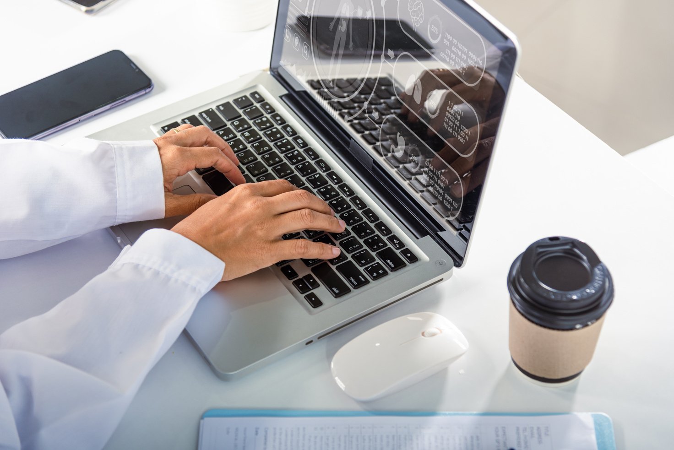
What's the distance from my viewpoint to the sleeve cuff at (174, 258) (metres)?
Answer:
0.829
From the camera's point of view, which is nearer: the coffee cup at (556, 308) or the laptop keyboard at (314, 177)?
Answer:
coffee cup
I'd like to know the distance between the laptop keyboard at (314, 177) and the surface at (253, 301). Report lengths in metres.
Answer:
0.166
